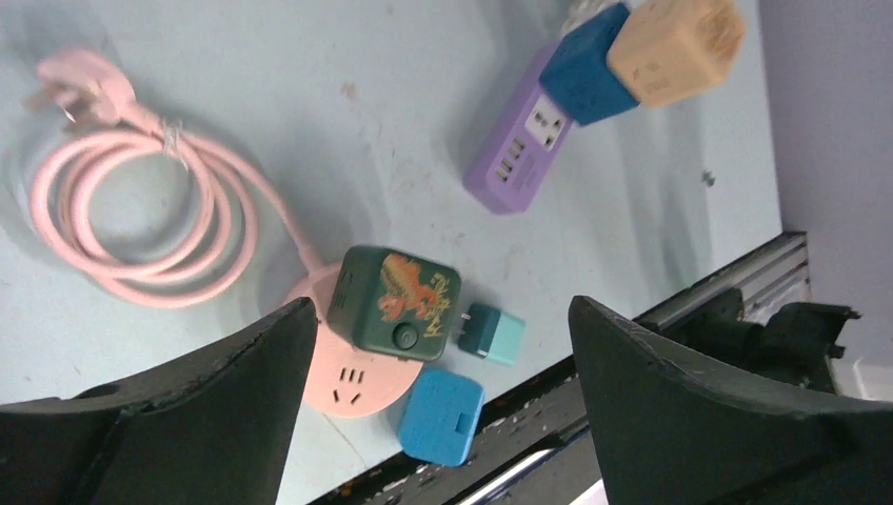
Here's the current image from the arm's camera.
If the arm adds an item to the left end of the row formed by the pink round socket at x=358, y=379 and the purple power strip at x=516, y=157, which one does it go next to, the purple power strip at x=516, y=157 or the pink round socket at x=358, y=379?
the pink round socket
Applying a synthetic depth-of-field filter focused right near the lens, which would lose less detail, the small round button at x=404, y=331 or the plug at x=491, y=337?
the small round button
In a mirror-image copy of this photo, is the purple power strip at x=516, y=157 to the left or right of the pink round socket at x=358, y=379?
left
